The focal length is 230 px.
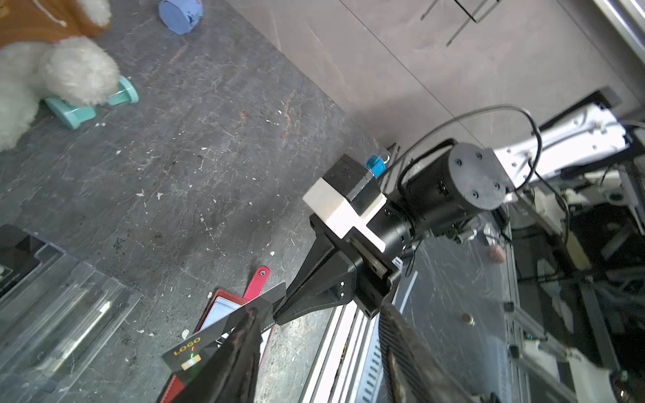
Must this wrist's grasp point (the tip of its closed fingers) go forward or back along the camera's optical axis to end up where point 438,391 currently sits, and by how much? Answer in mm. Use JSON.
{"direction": "back", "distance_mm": 39}

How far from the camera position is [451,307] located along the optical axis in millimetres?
570

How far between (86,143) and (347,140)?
1.735ft

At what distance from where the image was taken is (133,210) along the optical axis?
0.337m

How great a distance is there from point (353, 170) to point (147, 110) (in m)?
0.438

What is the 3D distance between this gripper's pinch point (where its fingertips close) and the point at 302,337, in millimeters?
338

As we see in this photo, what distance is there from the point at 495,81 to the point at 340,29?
0.405m

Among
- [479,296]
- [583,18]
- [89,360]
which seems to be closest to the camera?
[89,360]

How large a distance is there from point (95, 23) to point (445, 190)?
0.505 m

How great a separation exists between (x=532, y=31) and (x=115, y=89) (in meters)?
0.743

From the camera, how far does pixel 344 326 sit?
16.55 inches

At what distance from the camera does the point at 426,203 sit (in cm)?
20.7

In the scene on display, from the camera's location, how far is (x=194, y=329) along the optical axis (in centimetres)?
31.6

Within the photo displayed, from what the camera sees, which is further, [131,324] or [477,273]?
[477,273]

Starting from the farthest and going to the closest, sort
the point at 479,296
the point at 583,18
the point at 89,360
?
the point at 479,296 → the point at 583,18 → the point at 89,360

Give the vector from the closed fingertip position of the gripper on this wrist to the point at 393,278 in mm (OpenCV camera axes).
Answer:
(59, 16, 91)

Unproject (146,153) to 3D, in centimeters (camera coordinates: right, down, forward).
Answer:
(-29.3, -5.9, 37.6)

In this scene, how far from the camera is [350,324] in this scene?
1.403 feet

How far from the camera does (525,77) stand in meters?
0.513

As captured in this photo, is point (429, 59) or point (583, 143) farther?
point (429, 59)

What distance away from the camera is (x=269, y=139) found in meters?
0.511

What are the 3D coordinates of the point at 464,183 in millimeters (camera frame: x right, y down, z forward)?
(115, -6, 181)

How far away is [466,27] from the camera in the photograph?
1.629ft

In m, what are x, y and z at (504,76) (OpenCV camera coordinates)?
(0.428, -0.250, 0.527)

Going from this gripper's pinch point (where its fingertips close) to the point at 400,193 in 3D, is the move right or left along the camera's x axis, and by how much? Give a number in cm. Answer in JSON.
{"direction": "right", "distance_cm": 8.6}

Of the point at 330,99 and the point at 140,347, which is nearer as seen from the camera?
the point at 140,347

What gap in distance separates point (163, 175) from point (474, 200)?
43.3cm
